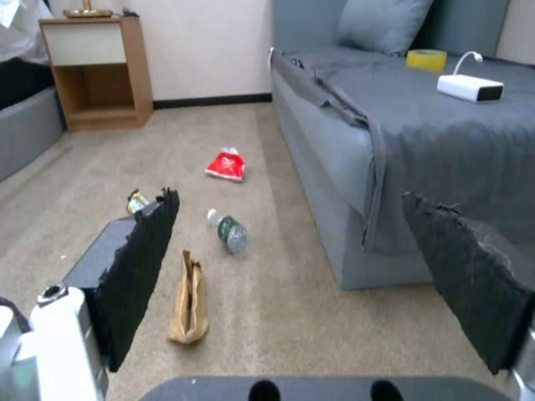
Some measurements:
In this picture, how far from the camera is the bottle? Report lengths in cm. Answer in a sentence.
It's about 71.4cm away.
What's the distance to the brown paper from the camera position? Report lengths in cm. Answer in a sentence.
It's roughly 53.6cm from the lens.
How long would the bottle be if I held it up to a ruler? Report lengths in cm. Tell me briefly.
Around 15.4cm, longest side.
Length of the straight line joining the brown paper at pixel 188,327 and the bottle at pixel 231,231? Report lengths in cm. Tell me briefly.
22.7cm
